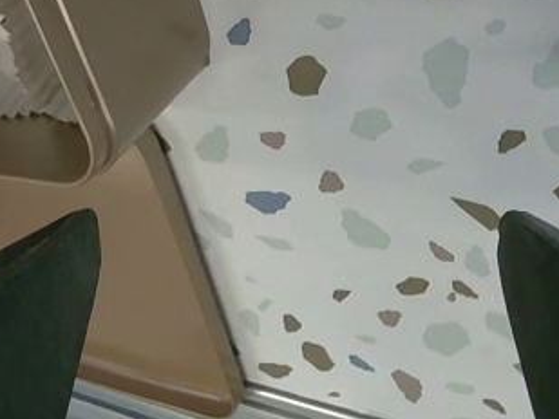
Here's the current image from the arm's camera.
> which is deeper the spot at (194, 270) or the spot at (359, 49)
Return JSON.
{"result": "spot at (194, 270)"}
> How far from the spot at (420, 188) is the spot at (245, 116) (mm)? Return JSON.
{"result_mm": 63}
> distance camera the spot at (245, 116)
In mm, please. Return JSON.
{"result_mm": 241}
> What's the difference between how far the spot at (227, 233) is and how far the spot at (420, 188) is from the camera (mm)? Return JSON.
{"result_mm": 59}
> Estimate the true distance between the spot at (359, 49) and the spot at (312, 103). In mm, please. Return JSON.
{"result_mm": 28}
> How much distance separates the camera from the spot at (427, 42) (mm)? Return JSON.
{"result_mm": 192}
> camera to the spot at (312, 103) distance pls
In mm, please. Return JSON.
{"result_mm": 225}
> Please determine how far apart the spot at (194, 270) and the spot at (427, 42) are. In mm, please. Return JSON.
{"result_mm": 149}
